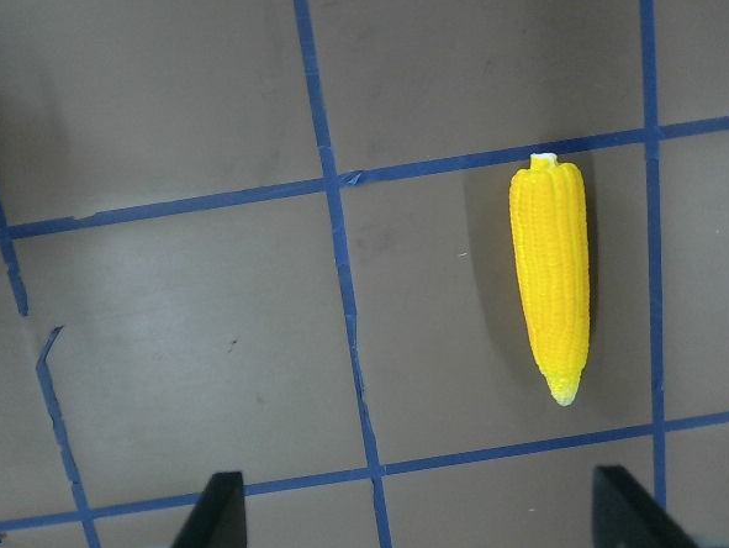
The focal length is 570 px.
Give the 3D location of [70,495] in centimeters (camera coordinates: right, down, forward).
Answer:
(-24.5, 18.5, 48.0)

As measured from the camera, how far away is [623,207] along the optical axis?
1.365 ft

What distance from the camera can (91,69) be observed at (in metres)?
0.391

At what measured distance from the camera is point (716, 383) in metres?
0.453

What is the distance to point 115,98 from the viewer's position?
39.6cm

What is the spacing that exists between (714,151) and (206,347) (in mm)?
401

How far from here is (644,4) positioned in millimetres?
380

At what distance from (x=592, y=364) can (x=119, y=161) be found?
0.386 m

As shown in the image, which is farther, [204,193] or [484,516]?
[484,516]

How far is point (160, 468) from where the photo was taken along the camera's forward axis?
0.473 meters

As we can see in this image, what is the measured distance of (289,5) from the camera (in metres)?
0.380

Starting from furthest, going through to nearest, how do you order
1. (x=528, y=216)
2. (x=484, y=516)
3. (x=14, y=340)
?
1. (x=484, y=516)
2. (x=14, y=340)
3. (x=528, y=216)

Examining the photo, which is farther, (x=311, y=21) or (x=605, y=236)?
(x=605, y=236)

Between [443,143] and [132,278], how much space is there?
0.249 metres

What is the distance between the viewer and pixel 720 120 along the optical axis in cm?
40.0

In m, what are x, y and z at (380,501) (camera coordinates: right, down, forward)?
(0.014, 0.192, 0.482)

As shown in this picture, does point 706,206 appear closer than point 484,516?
Yes

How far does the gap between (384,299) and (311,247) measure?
0.221 feet

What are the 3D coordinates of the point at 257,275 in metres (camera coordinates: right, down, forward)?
(-0.080, 0.001, 0.429)

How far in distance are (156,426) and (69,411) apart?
0.069 meters

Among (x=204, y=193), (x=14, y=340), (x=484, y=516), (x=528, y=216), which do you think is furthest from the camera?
(x=484, y=516)

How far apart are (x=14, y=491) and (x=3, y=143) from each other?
286mm

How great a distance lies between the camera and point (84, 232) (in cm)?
42.1
